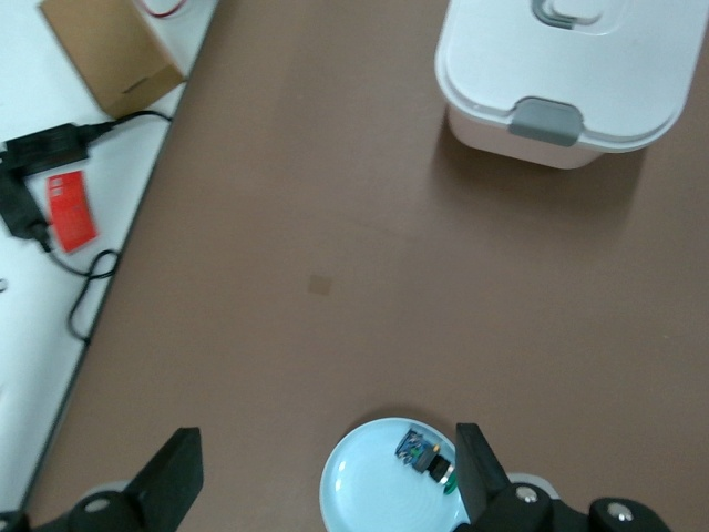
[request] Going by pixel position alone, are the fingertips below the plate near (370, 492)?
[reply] no
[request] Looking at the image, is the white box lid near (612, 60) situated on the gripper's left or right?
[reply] right
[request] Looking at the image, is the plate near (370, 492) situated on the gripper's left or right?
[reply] right
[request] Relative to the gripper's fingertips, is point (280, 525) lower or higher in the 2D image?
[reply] lower
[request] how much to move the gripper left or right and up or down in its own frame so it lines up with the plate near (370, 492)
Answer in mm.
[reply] right 25, down 245
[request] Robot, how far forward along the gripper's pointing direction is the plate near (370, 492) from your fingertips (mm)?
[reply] 347
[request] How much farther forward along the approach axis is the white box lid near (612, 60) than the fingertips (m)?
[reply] 0.265
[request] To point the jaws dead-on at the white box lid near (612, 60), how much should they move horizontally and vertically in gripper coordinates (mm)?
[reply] right 252, up 241
